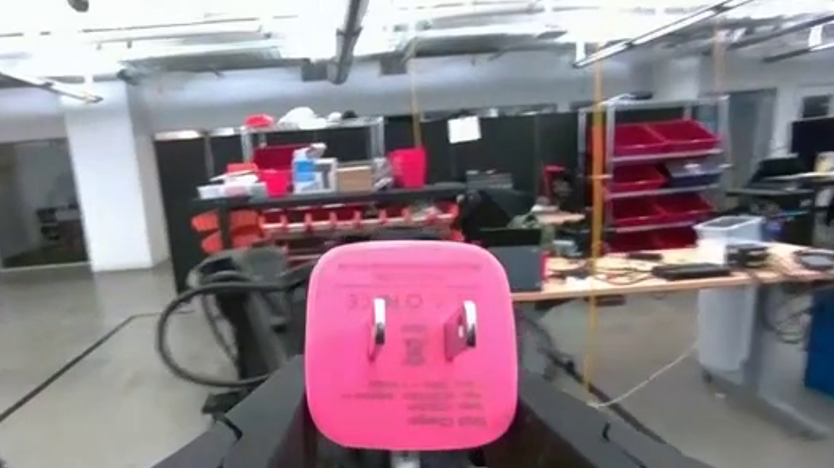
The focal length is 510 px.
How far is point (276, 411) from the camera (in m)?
0.08
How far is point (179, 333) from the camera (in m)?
4.11
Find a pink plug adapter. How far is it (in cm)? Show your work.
Position in the image: (409, 327)
Endpoints: (306, 346), (514, 346)
Size in pixels = 514 - 306 = 208 px
Physical size ~ 3.5 cm
Depth = focal length * physical size / size in pixels = 510 * 3.5 / 208 = 8.6 cm
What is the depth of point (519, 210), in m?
3.16
